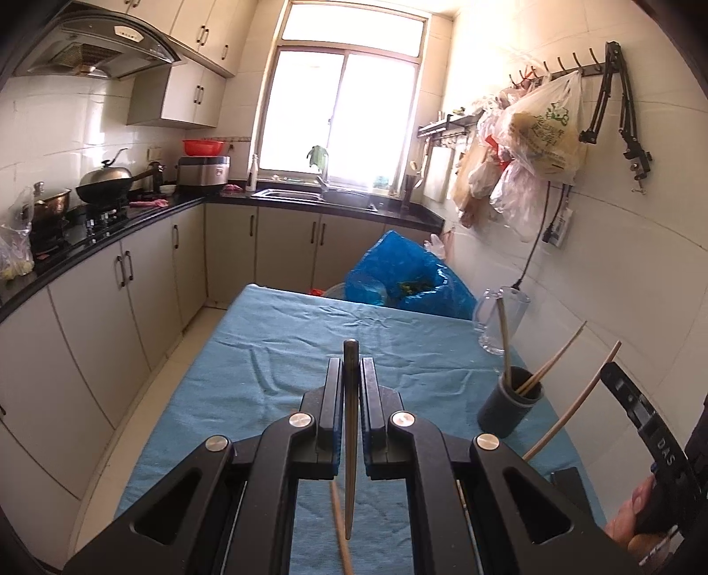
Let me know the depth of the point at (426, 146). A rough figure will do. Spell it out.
one hundred fifty-eight centimetres

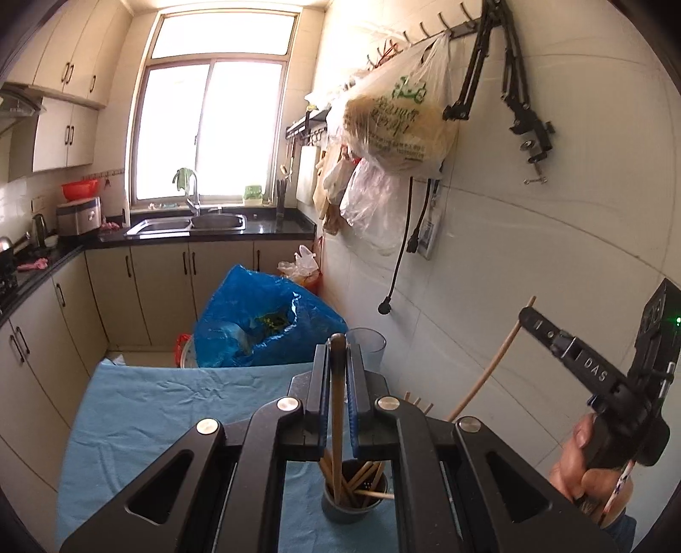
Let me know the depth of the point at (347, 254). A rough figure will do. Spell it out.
one hundred three centimetres

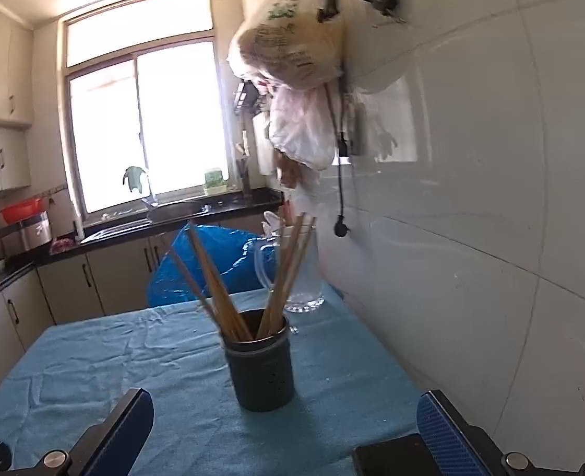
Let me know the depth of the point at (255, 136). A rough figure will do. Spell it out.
one hundred eighty-eight centimetres

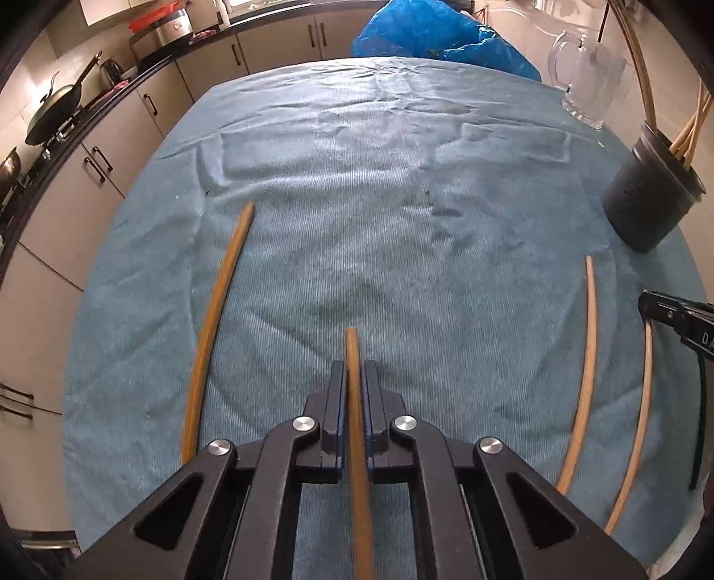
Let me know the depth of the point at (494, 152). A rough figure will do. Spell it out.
nineteen centimetres

